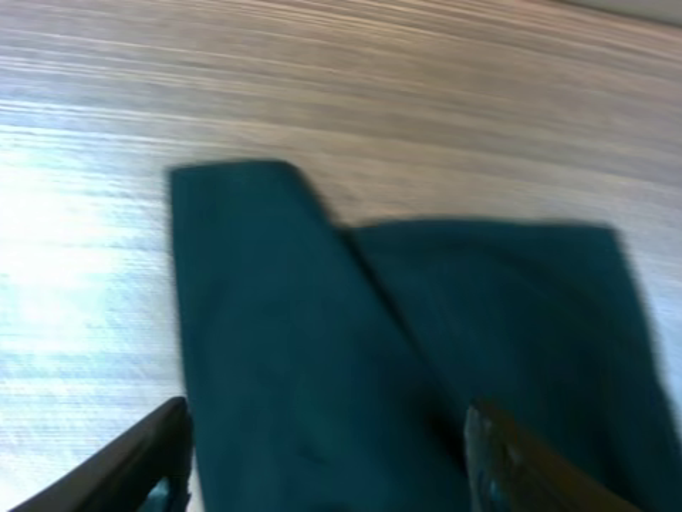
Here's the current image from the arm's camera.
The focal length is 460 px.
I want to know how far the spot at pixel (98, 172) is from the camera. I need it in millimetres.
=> I'd say 238 mm.
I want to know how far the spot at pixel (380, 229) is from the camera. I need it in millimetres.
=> I'd say 258 mm.
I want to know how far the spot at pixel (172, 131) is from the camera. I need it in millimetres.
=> I'd say 244 mm.
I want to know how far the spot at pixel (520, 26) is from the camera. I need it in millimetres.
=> I'd say 275 mm.
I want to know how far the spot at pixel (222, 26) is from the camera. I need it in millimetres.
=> I'd say 250 mm.
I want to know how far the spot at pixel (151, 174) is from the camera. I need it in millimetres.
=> I'd say 241 mm.
